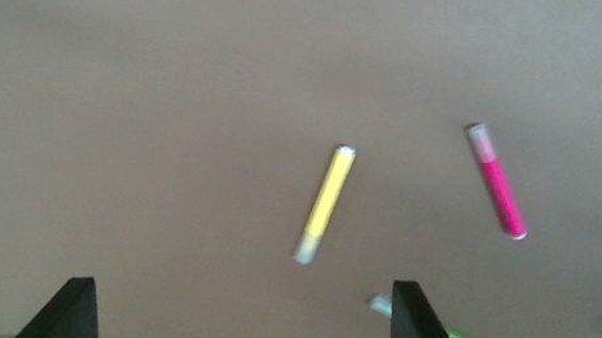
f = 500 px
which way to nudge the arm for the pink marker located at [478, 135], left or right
Right
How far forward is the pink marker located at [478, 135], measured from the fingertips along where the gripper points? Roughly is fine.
Approximately 32cm
